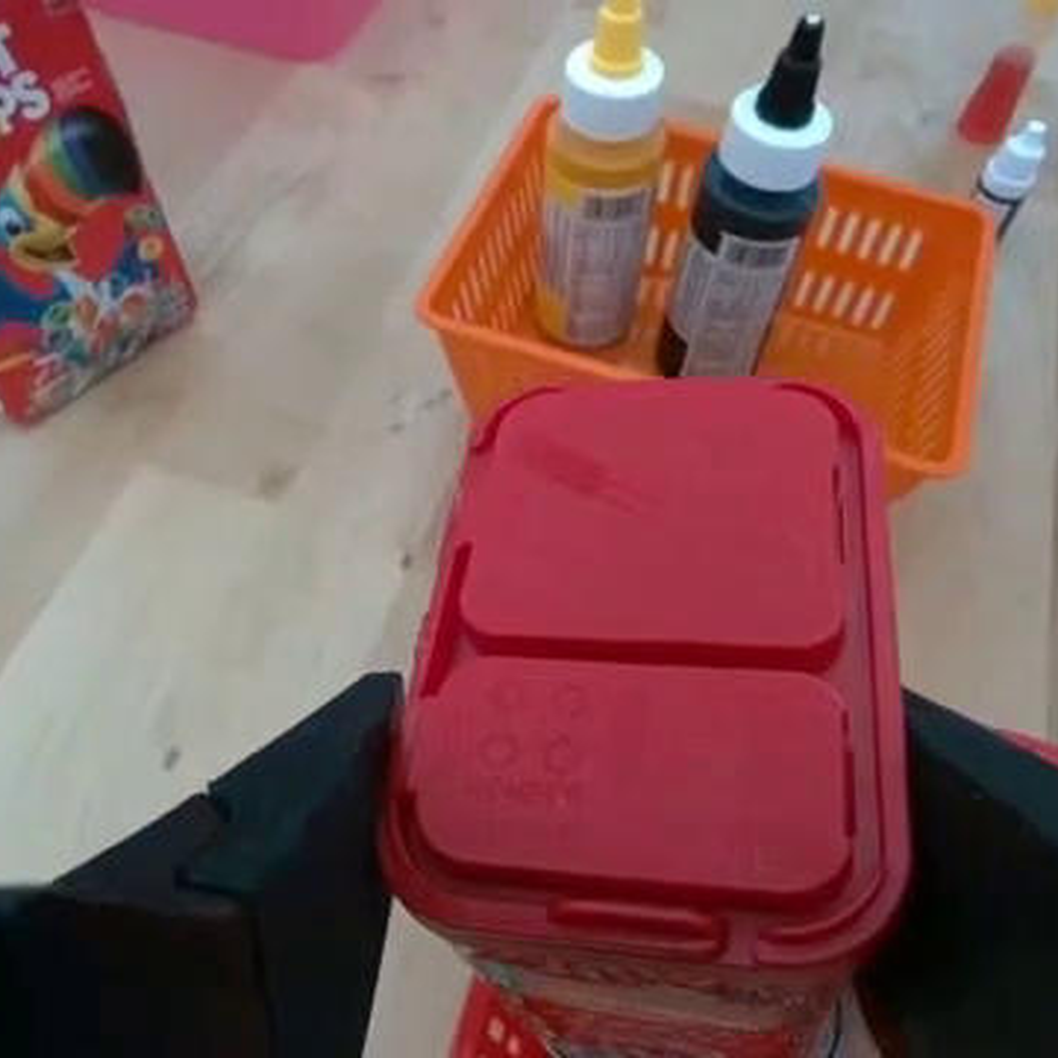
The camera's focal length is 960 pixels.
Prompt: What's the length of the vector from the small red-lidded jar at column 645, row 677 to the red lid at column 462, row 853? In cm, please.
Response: 2.2 cm

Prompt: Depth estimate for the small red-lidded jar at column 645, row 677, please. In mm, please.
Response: 87 mm

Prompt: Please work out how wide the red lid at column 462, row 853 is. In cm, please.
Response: 4.6 cm

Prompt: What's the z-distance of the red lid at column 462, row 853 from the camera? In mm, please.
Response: 82 mm

